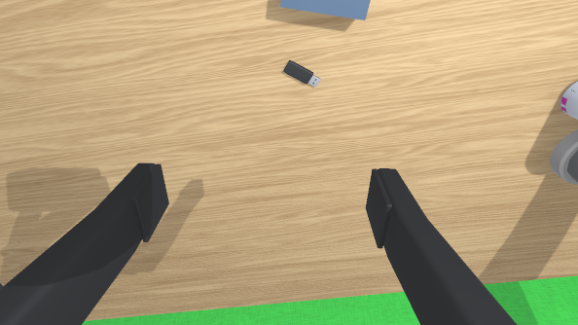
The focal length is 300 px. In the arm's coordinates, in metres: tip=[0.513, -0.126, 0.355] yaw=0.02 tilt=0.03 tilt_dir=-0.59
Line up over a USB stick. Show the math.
USB stick: pixel (301, 73)
Where the gripper would land: (279, 45)
Gap right in the image ~ 0.026 m
Gap up in the image ~ -0.032 m
Image right, in the arm's axes = (cos(yaw), sin(yaw)) = (cos(0.02), sin(0.02)) = (1.000, 0.020)
Image up, in the arm's axes = (-sin(yaw), cos(yaw)) = (-0.020, 1.000)
Move = gap right * image right + gap up * image up = 0.026 * (1.000, 0.020) + (-0.032) * (-0.020, 1.000) = (0.027, -0.031) m
New position = tip + move = (0.513, -0.126) + (0.027, -0.031) = (0.540, -0.157) m
Length of the move = sqrt(0.027**2 + (-0.031)**2) = 0.041 m
Lined up already (within 0.02 m)? 0.041 >= 0.02, so no
